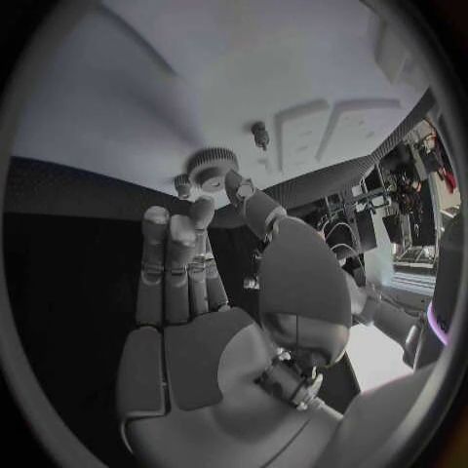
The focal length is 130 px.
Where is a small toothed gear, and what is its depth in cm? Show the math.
Position in the image: (209, 168)
Edges: (198, 185), (225, 148)
Apparent size = √((225 - 198)² + (185 - 148)²) = 46 px
True size ≈ 4.4 cm
Depth = focal length · true size / apparent size = 130 · 4.4 / 46 = 12.4 cm
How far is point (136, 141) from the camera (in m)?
0.081
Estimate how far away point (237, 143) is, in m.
0.123
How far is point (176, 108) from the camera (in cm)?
7.1
